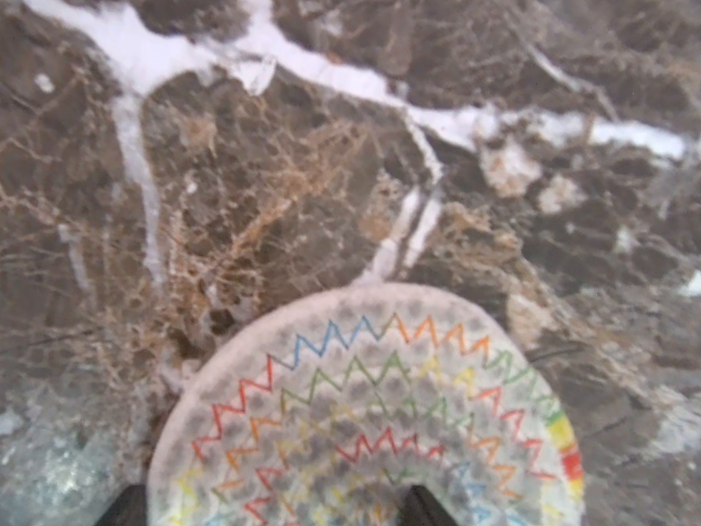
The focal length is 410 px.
Prompt: Is point (570,349) less than 20 cm out from the lens? Format: JSON
Response: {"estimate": true}

Prompt: Q: distance between point (570,349) and point (167,230) in cm? Format: JSON
Response: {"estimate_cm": 10}

Prompt: Can you tell how far point (79,441) is from the camera in cm? Format: JSON
Response: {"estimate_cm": 8}

